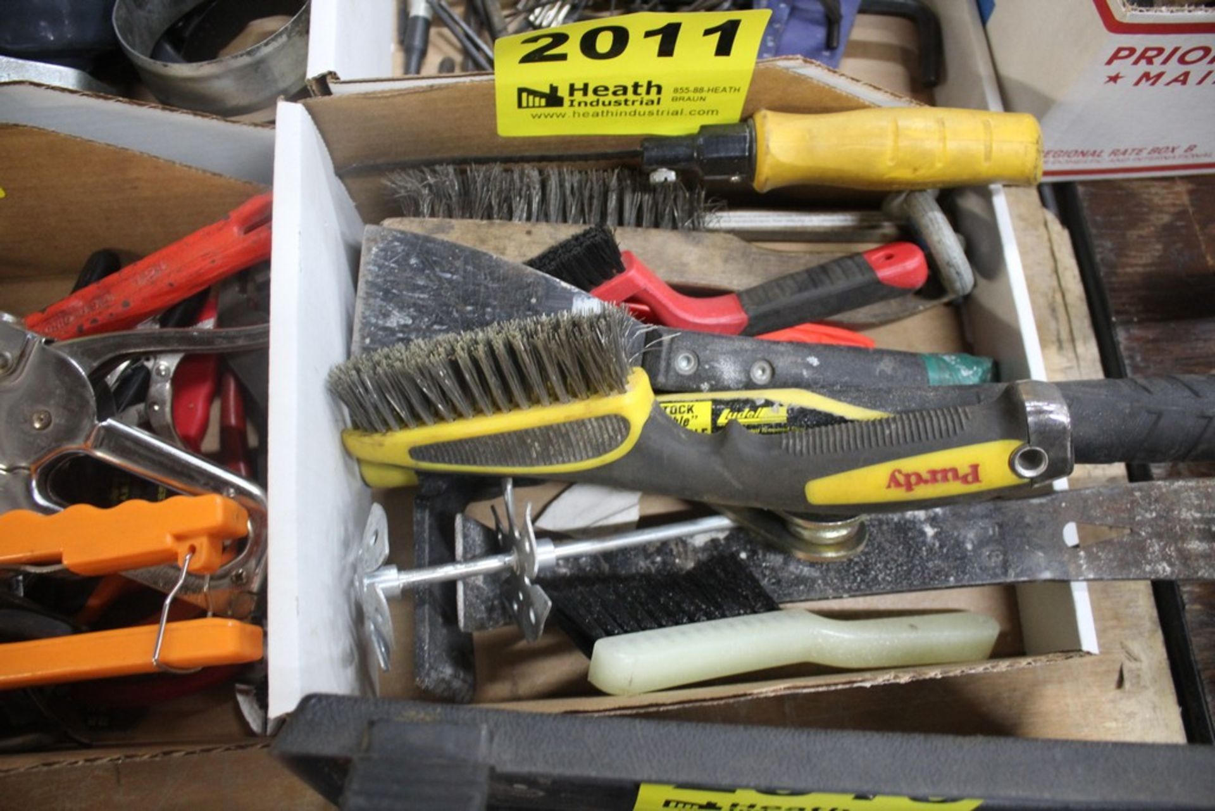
Quick check: width of the steel wire bristle at column 550, row 197?
Answer: 28 millimetres
Which would be longer on a tape measure, the black bristle brush at column 739, row 631 or the yellow auction tag at column 627, row 73?
Answer: the black bristle brush
Edge to edge, how wide is the black rubber grip at column 813, row 294?
Answer: 26 millimetres
Checking: how far is the black bristle brush at column 739, row 631 from my camera right now?
Answer: 609 millimetres
Decide: the steel wire bristle at column 550, row 197 or the black rubber grip at column 813, row 294, larger in actual size.
Answer: the steel wire bristle
